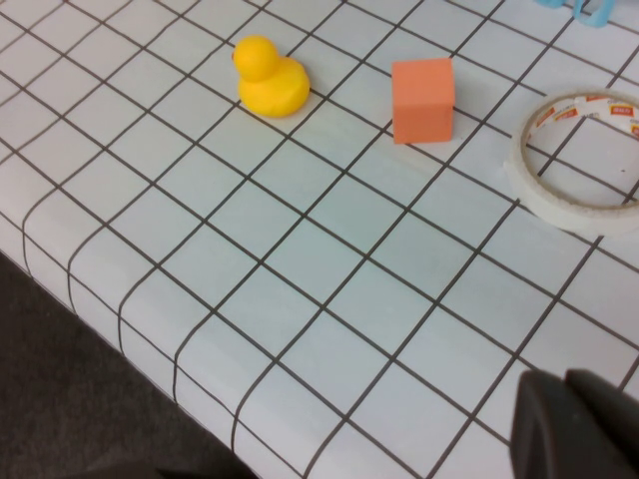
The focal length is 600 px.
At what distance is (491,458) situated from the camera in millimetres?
291

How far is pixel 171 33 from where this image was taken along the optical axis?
1.503 feet

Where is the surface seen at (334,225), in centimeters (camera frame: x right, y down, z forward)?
(1.4, -1.3, 36.3)

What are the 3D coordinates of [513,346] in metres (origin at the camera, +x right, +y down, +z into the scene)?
(0.105, 0.053, 0.315)

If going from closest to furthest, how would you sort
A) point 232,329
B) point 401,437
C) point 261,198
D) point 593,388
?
point 593,388, point 401,437, point 232,329, point 261,198

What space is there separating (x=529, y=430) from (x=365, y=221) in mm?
262

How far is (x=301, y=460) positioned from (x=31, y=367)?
1.093 metres

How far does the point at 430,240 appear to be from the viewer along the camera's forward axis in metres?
0.350

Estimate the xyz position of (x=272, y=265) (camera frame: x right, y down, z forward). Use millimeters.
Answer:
(-23, 12, 355)

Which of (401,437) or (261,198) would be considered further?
(261,198)

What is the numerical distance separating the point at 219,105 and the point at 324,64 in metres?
0.080

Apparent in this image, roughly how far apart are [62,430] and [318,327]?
100.5 cm

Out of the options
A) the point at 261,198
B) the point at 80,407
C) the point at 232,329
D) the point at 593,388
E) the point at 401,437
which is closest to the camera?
the point at 593,388

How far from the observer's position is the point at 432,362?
0.316m

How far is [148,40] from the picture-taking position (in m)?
0.457

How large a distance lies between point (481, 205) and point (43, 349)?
3.689 feet

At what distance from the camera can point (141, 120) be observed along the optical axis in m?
0.421

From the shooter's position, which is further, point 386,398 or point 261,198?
point 261,198

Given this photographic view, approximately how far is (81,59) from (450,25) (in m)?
0.272

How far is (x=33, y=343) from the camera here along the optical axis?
4.113ft

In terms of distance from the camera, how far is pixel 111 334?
0.374 m

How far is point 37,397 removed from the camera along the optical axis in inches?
47.17

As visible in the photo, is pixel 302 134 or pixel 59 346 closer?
pixel 302 134
